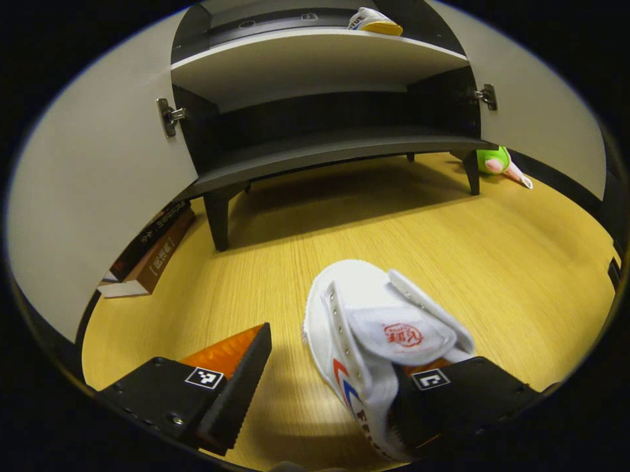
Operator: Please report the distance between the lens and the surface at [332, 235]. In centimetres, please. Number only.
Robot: 29.2
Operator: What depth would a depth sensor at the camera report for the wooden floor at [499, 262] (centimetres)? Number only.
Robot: 17.4
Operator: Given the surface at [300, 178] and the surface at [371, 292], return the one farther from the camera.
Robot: surface at [300, 178]
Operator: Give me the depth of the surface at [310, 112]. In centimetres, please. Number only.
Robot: 40.7
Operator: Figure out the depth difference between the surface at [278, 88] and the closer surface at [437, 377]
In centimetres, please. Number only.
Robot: 29.5
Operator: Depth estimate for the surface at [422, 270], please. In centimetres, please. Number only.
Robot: 20.3
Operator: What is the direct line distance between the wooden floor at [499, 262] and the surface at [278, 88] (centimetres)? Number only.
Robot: 53.9
